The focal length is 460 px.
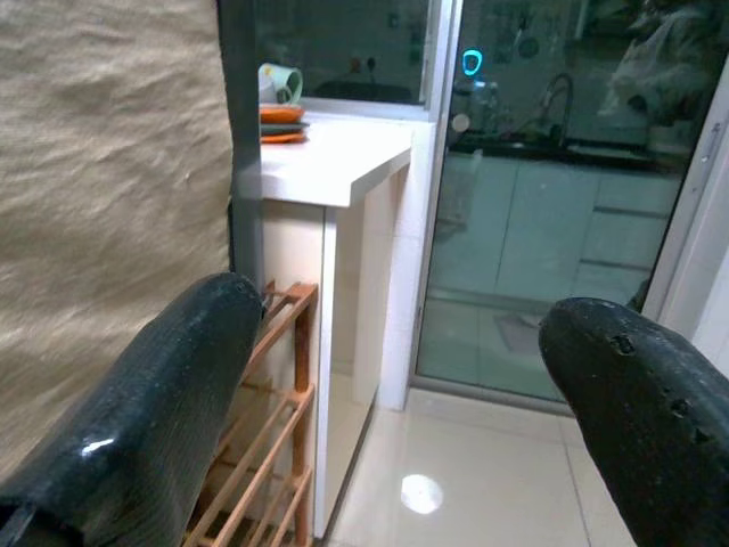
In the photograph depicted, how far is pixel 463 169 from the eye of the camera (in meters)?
1.134

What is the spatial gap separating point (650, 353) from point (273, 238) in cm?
63.1

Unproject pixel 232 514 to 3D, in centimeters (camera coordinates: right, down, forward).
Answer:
(-14.6, 27.3, 51.0)

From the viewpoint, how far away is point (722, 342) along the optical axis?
3.329ft

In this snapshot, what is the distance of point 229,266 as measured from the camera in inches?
17.03

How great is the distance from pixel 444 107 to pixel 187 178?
816mm

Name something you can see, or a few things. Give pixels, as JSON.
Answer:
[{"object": "white counter", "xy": [330, 155]}]

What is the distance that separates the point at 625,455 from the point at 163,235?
0.323 meters

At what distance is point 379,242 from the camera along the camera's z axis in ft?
3.084

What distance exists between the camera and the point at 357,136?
1043 mm

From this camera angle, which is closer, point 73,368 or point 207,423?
point 207,423

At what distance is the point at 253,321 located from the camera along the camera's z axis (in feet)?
0.314

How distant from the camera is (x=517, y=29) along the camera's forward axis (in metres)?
1.007

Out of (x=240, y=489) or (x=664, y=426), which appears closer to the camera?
(x=664, y=426)

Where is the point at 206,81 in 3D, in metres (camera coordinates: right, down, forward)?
(-0.123, -0.146, 0.358)

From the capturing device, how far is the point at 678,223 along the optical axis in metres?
1.055

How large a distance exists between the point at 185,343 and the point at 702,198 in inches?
48.21

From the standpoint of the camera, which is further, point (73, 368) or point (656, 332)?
point (73, 368)
